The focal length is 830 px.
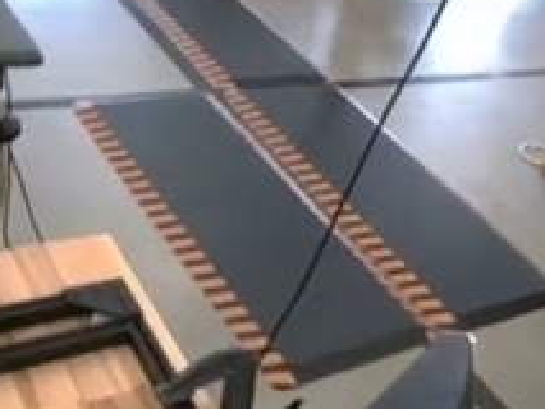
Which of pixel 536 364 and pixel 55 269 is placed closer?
pixel 55 269

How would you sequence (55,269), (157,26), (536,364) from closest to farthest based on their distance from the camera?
(55,269), (536,364), (157,26)

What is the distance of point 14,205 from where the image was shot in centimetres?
243.0

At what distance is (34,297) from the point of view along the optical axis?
0.92 metres

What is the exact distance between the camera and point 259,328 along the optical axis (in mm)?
2152

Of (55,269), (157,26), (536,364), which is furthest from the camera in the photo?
(157,26)

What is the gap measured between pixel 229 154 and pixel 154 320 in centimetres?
198.8

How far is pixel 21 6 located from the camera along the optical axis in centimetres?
361.0

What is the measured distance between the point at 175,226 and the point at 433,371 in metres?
2.41

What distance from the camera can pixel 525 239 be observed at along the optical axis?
8.803 ft

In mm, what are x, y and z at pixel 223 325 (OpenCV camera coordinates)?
(-110, 304, 2148)

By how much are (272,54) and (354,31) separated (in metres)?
0.58

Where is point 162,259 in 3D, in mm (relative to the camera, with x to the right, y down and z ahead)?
(-280, 149, 2352)

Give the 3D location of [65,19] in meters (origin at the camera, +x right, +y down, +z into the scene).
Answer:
(-0.789, -0.734, 3.563)

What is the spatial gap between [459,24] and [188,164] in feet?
7.02

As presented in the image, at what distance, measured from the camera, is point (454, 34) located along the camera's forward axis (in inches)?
164.91

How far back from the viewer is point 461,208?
2.79 m

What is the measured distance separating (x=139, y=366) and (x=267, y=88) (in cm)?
255.9

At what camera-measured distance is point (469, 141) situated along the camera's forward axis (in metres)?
3.21

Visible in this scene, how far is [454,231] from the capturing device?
265.9cm

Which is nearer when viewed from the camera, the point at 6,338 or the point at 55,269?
the point at 6,338

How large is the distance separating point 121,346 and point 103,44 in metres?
2.71

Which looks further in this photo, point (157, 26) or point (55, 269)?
point (157, 26)
